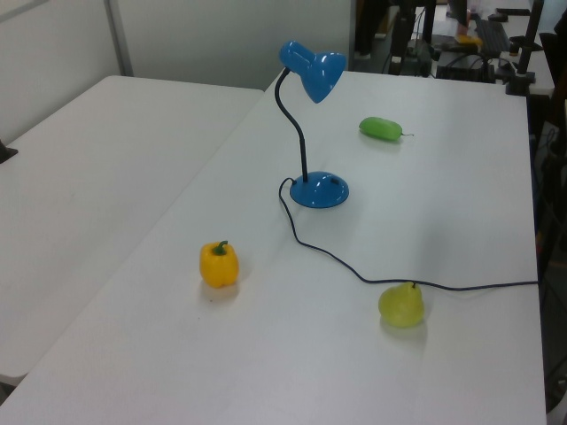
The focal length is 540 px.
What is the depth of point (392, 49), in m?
0.95
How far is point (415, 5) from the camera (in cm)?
93.4
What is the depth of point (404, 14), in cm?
94.3
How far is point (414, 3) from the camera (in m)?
0.93
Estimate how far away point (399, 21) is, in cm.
92.3
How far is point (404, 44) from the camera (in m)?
0.94
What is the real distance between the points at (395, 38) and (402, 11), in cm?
4.9
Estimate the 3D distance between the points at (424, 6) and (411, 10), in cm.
2.5
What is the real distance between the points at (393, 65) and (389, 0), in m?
0.11
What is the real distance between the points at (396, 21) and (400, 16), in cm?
2.9
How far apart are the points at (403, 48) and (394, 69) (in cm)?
5.1
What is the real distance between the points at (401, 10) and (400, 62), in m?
0.09
